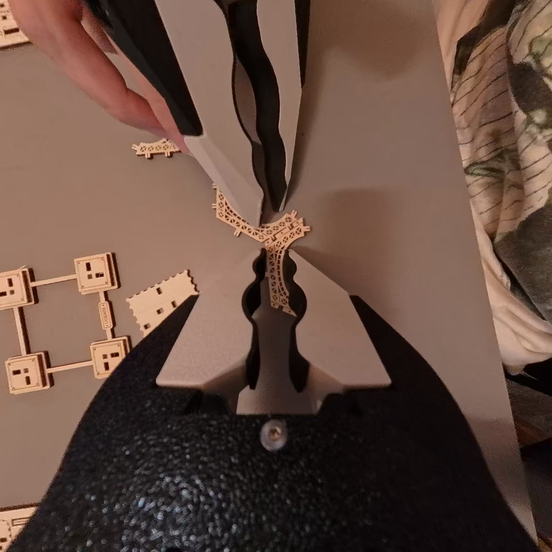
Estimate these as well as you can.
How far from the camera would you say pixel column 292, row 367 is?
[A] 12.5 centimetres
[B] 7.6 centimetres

B

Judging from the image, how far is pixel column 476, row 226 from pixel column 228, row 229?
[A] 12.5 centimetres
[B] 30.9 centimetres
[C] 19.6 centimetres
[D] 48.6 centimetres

C

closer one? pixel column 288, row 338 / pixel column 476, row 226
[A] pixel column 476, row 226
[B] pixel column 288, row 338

B

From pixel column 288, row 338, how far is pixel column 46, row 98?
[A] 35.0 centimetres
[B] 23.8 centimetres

B

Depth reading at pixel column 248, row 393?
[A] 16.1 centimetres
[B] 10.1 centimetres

A

